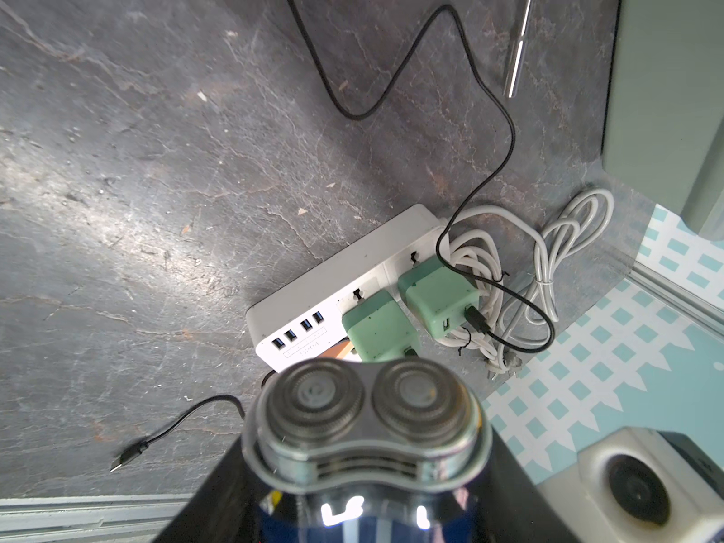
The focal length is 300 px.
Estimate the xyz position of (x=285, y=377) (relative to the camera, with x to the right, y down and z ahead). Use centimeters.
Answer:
(-1.7, 2.2, 6.8)

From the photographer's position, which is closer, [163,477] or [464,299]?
[464,299]

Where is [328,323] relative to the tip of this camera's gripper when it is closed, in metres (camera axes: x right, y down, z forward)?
(-0.026, -0.013, 0.125)

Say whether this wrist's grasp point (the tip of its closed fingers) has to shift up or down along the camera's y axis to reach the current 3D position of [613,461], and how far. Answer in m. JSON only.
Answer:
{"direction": "down", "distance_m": 0.027}

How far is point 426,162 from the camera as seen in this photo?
218 mm

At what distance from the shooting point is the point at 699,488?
112mm

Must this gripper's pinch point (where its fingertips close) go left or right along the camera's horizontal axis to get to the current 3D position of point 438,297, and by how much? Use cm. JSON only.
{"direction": "right", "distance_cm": 5.1}

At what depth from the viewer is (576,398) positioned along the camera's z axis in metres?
0.654

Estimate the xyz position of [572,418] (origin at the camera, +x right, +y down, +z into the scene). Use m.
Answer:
(0.445, 0.290, 0.641)

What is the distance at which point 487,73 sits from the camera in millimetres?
199

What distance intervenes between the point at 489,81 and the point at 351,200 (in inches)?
4.78

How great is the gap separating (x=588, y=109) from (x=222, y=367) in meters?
0.379

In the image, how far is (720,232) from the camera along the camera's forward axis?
248 millimetres

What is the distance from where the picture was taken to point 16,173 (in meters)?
0.124

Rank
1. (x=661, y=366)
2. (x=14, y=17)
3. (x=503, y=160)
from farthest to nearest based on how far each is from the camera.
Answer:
1. (x=661, y=366)
2. (x=503, y=160)
3. (x=14, y=17)

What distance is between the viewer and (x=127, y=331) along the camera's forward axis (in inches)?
7.31

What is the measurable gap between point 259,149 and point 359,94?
0.062m

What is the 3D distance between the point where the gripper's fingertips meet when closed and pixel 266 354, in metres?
0.130

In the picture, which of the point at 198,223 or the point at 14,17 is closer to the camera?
the point at 14,17

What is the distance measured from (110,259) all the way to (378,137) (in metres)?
0.161

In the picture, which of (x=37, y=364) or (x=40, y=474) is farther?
(x=40, y=474)

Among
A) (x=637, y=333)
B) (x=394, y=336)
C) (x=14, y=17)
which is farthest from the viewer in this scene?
(x=637, y=333)

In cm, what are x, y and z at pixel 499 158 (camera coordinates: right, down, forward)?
(11.6, -9.0, 25.2)

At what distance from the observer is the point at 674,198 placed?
0.873 ft

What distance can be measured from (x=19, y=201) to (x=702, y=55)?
37.8 centimetres

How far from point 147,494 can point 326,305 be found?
256mm

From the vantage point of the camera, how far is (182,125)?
0.140m
